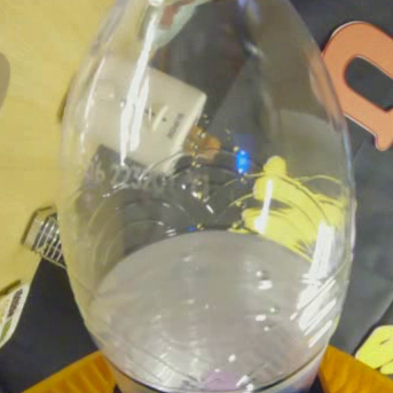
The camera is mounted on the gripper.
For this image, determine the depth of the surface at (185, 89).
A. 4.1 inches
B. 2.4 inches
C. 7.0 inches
B
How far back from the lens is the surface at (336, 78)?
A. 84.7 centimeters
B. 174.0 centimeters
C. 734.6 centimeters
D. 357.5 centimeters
A
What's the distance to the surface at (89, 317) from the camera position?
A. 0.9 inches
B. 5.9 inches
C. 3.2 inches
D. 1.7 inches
C
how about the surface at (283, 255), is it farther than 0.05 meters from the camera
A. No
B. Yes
B
